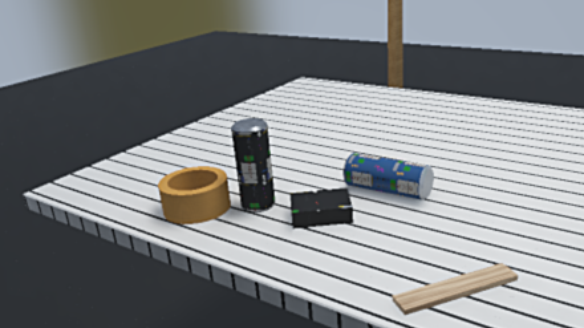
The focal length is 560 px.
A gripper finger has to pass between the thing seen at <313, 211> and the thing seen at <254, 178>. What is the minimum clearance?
2.6 cm

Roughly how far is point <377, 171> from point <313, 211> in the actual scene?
13.1 cm

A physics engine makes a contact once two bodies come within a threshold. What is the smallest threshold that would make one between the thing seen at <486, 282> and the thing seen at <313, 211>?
18.1 cm

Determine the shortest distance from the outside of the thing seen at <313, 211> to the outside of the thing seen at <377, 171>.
3.6 cm

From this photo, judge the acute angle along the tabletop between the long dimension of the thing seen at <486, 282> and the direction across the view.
19°

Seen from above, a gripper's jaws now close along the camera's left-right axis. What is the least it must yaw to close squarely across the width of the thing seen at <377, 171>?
55°

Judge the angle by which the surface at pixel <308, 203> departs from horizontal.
1°

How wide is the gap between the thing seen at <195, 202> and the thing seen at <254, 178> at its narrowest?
1.7 cm

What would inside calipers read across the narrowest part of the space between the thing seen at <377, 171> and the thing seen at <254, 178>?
11.1 cm

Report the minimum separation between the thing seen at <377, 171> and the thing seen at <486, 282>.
18.4 cm

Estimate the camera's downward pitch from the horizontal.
23°

